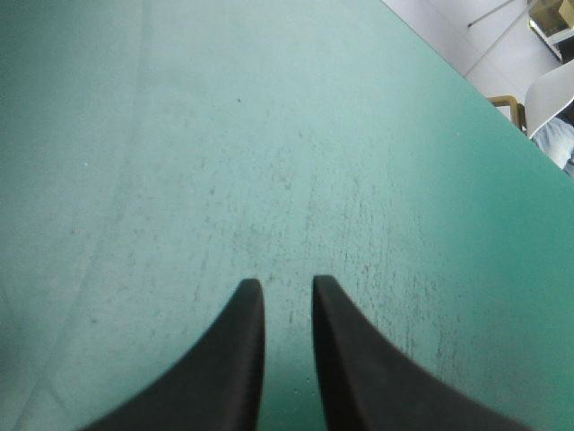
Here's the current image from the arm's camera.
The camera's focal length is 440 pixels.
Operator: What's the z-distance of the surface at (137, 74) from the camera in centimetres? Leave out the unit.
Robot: 30.0
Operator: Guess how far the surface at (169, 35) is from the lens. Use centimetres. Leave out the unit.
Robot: 32.3
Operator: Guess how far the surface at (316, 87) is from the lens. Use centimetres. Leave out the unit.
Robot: 41.8
